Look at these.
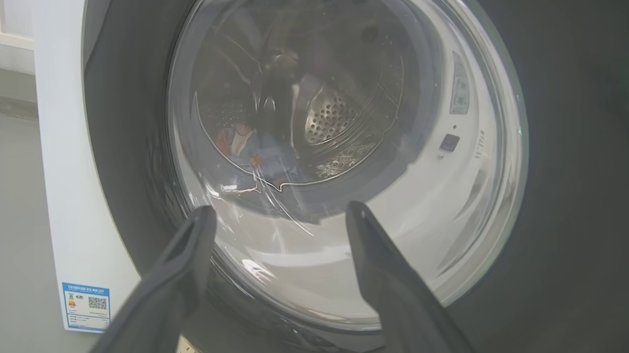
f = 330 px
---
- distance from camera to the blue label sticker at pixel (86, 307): 457 mm
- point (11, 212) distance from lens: 636 mm
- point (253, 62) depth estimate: 356 mm
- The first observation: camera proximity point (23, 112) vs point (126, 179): Point (126, 179)
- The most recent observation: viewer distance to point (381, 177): 451 mm
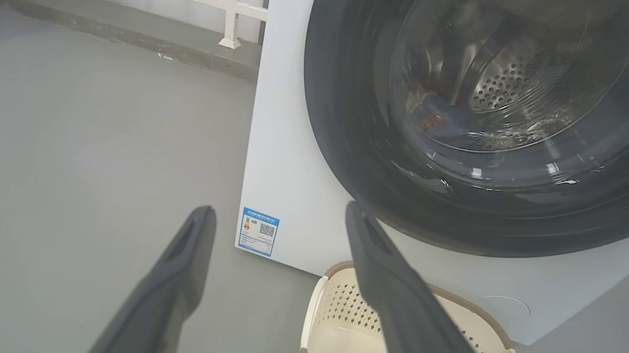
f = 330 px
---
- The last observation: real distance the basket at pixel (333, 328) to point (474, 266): 236 mm
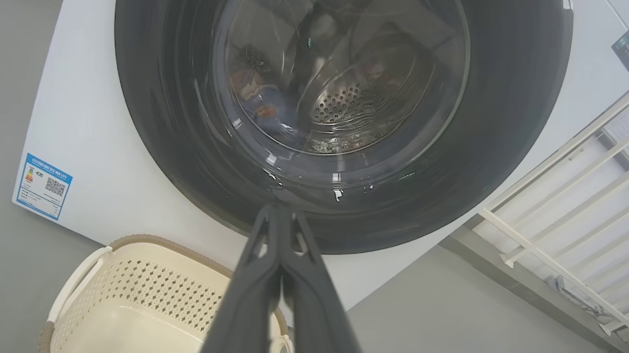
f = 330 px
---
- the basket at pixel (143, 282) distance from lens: 462 mm
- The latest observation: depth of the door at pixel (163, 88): 333 mm
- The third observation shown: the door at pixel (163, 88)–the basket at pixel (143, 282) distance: 294 mm
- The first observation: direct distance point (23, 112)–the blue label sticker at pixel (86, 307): 844 mm
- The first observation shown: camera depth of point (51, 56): 286 mm
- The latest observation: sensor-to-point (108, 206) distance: 449 mm
